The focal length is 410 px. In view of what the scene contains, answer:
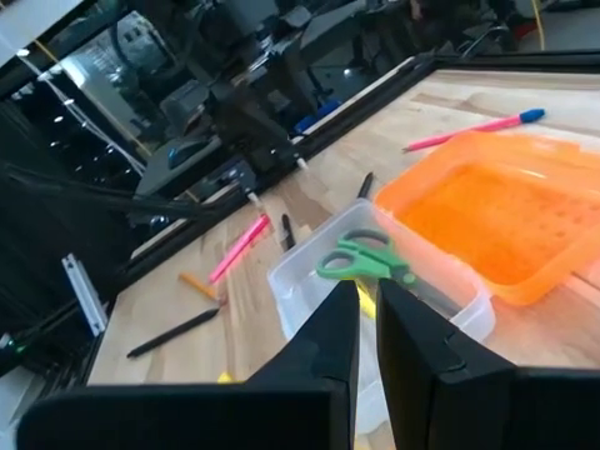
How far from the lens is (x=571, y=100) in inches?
16.54

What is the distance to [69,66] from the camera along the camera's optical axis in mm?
3347

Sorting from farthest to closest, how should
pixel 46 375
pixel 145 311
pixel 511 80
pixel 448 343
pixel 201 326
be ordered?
pixel 46 375, pixel 145 311, pixel 511 80, pixel 201 326, pixel 448 343

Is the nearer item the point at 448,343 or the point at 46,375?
the point at 448,343

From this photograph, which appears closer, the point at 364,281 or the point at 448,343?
the point at 448,343

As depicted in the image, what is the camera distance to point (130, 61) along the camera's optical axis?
11.252 ft

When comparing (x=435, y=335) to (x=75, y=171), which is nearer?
(x=435, y=335)

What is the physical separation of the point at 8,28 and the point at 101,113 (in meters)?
0.88

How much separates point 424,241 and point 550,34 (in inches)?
121.42

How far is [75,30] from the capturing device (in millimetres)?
3394

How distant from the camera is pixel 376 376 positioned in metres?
0.29

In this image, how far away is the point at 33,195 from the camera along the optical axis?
684mm

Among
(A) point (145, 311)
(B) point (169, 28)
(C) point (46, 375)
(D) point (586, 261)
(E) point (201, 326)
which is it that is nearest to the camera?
(D) point (586, 261)

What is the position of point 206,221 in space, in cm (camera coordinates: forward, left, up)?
(76.4, 17.1, 0.6)

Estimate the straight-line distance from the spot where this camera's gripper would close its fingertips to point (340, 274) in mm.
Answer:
276

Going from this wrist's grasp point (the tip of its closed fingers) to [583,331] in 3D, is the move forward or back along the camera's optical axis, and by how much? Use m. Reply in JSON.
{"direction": "forward", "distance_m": 0.122}

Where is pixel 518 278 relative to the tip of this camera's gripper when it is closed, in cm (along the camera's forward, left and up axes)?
(17.3, -14.0, -1.9)

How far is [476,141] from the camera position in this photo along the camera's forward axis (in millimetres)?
417

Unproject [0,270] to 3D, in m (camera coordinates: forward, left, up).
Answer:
(2.667, 1.888, -0.289)

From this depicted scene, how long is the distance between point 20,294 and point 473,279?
315.1cm

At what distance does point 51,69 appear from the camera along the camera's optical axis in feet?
10.99

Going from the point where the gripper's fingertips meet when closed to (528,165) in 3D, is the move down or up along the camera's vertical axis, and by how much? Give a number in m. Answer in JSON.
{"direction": "up", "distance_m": 0.073}

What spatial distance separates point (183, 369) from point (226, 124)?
0.26m

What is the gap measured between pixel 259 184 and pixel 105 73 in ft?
10.90

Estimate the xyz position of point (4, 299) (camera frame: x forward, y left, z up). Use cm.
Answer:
(264.0, 184.7, -46.6)

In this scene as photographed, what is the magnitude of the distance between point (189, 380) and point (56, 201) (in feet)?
1.51

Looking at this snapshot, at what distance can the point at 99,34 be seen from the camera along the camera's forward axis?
11.243 ft
